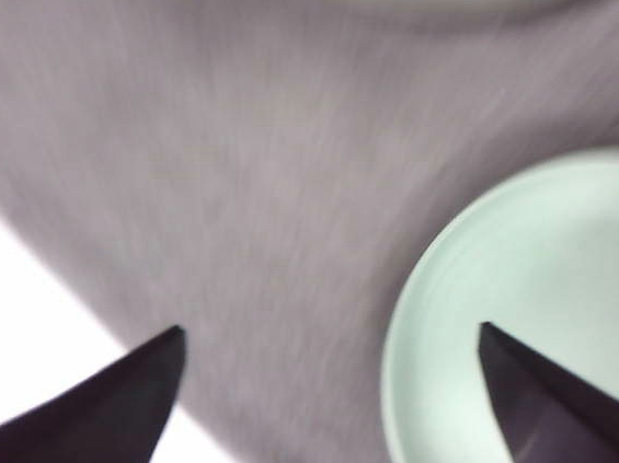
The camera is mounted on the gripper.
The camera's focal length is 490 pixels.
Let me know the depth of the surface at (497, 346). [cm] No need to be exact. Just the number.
10

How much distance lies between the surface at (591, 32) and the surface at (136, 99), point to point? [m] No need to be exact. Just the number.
0.24

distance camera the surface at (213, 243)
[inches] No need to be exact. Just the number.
10

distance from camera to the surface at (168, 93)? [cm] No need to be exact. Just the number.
27

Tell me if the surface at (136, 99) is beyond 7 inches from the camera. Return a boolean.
true

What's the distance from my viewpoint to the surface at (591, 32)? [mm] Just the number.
239

